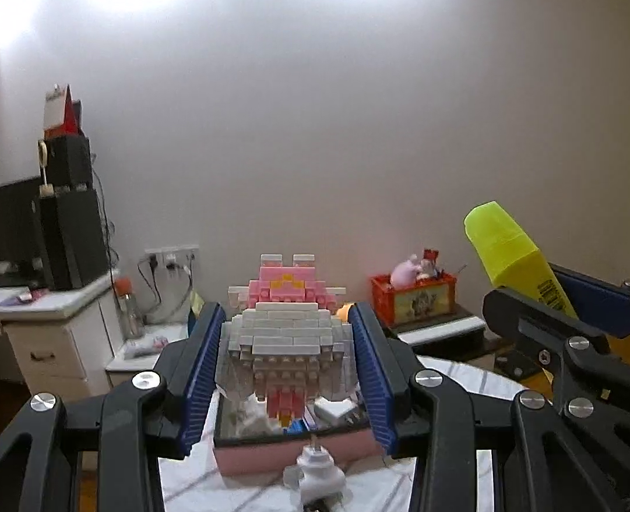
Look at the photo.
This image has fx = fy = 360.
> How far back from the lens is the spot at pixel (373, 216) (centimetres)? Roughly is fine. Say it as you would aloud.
one hundred fifty-five centimetres
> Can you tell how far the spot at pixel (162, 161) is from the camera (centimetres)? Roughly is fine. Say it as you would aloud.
one hundred thirty-six centimetres
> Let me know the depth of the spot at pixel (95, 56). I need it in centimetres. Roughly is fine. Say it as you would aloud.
one hundred twenty-one centimetres
